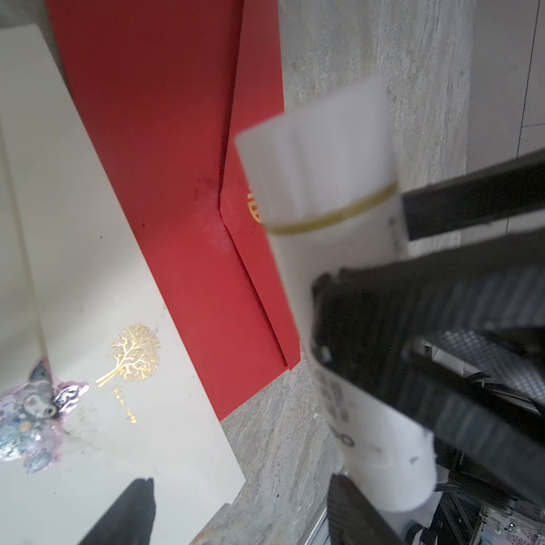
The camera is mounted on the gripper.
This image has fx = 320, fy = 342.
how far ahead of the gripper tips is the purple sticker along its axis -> 26 millimetres.
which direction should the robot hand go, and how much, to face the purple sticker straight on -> 77 millimetres to the left; 3 millimetres up.
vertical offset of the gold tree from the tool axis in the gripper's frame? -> 11 millimetres up.
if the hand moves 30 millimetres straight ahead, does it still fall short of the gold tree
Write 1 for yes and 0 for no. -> 1
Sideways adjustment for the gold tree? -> 45 millimetres to the left.
